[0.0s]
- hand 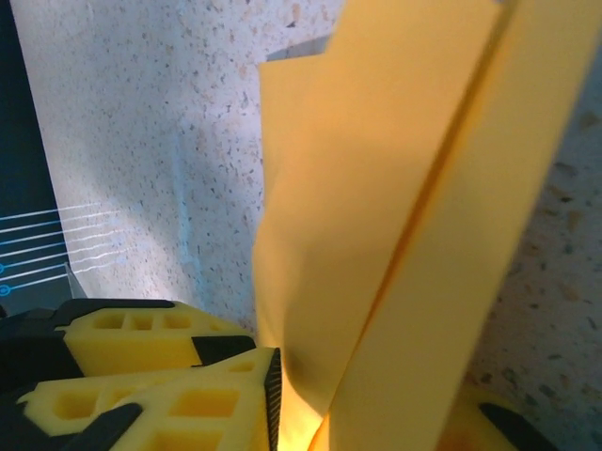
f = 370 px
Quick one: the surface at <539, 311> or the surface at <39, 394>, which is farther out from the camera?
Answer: The surface at <39, 394>
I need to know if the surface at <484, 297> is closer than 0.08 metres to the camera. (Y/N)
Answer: Y
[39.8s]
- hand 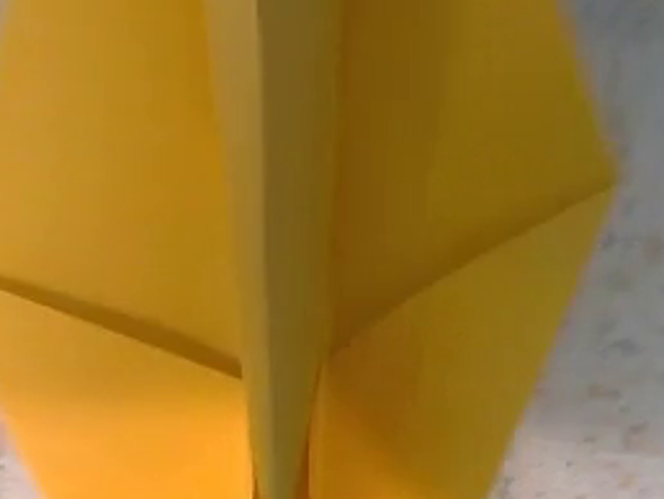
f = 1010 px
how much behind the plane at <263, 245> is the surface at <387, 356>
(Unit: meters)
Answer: 0.025 metres
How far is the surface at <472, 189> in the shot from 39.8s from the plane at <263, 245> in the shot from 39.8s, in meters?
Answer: 0.041 metres
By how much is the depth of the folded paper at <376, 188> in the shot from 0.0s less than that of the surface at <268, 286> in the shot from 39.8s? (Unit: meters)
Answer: 0.062 metres
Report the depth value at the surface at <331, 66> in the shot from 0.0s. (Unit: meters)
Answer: 0.077 metres
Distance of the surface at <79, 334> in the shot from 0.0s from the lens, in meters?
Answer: 0.119 metres
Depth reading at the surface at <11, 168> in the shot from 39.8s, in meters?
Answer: 0.161 metres
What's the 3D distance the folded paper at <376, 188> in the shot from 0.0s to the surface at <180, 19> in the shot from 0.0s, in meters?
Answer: 0.111 metres
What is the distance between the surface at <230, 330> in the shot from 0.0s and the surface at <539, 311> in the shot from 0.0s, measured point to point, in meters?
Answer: 0.100 metres
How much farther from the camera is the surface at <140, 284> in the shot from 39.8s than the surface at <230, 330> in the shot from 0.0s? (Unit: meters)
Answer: 0.027 metres
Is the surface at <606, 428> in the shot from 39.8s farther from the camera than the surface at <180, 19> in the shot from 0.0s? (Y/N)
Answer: Y
